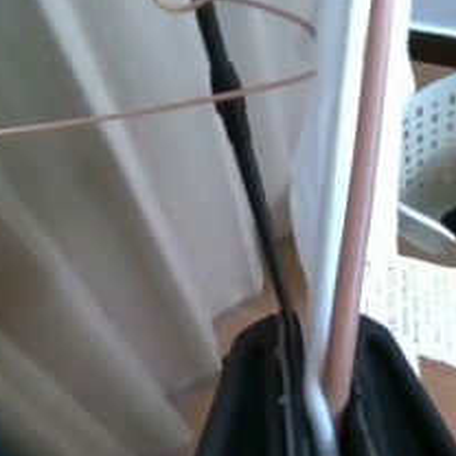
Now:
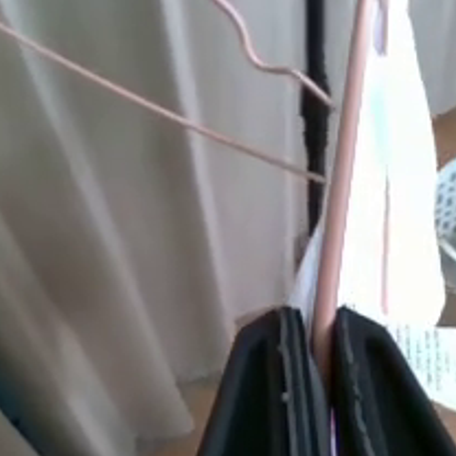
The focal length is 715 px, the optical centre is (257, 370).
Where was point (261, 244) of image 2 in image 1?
[217, 242]
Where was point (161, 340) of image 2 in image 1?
[138, 359]
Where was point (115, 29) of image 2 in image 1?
[10, 69]
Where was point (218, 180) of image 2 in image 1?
[156, 191]
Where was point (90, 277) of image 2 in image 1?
[50, 316]
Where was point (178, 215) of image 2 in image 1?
[124, 235]
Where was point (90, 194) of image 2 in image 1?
[29, 235]
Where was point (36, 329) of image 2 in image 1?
[6, 381]
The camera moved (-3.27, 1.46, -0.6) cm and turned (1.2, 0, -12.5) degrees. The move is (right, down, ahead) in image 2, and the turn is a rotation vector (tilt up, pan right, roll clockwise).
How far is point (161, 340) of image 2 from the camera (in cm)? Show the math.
In image 1: (138, 359)
Lens distortion: small
With the camera's turn undone = (138, 359) rotated by (-1.2, 0, 12.5) degrees = (142, 348)
Parallax in x = 142 - 161 = -19 px
Pixels from centre = 142 - 257 = -115 px
Depth = (focal length × move right - pixels from centre × move ahead) / parallax = (715 × (-3.27) - (-115) × (-0.6)) / (-19) = (-2338.05 - 69) / (-19) = -2407.05 / (-19) = 126.7 cm
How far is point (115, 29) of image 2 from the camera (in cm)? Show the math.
In image 1: (10, 69)
Lens distortion: small
With the camera's turn undone = (10, 69) rotated by (-1.2, 0, 12.5) degrees = (81, 41)
Parallax in x = 81 - 115 = -34 px
Pixels from centre = 81 - 257 = -176 px
Depth = (focal length × move right - pixels from centre × move ahead) / parallax = (715 × (-3.27) - (-176) × (-0.6)) / (-34) = (-2338.05 - 105.6) / (-34) = -2443.65 / (-34) = 71.9 cm
